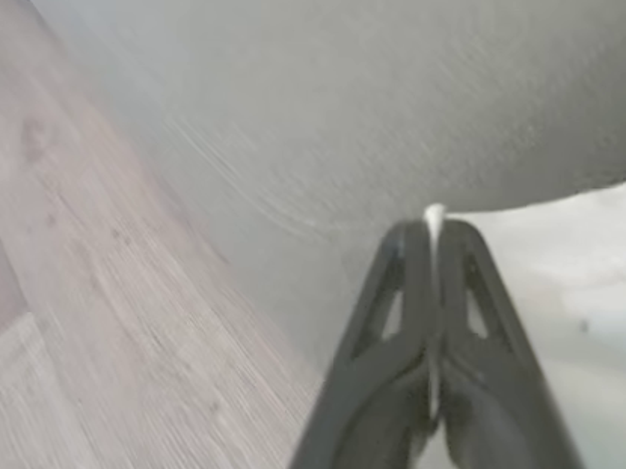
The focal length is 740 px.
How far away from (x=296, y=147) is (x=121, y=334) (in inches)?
21.95

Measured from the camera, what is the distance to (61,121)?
4.284ft

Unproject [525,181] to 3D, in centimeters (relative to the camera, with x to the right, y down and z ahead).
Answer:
(11.6, -2.9, 39.1)

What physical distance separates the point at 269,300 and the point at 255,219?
0.065m

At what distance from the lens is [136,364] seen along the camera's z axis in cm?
89.1

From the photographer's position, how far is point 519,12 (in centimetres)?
41.9

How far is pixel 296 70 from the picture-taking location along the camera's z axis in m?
0.477

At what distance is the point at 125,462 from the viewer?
0.818 m

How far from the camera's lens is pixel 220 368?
2.731 feet

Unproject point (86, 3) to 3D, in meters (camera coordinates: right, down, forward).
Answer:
(-0.213, -0.221, 0.725)

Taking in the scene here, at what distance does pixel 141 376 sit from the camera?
880mm

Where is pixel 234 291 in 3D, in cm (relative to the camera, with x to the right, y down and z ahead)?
(-8.8, 6.5, 89.3)

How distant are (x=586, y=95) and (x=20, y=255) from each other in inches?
36.25

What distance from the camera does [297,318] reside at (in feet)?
1.529

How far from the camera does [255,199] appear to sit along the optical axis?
45.7 centimetres

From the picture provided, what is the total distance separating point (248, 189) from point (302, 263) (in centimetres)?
6.4
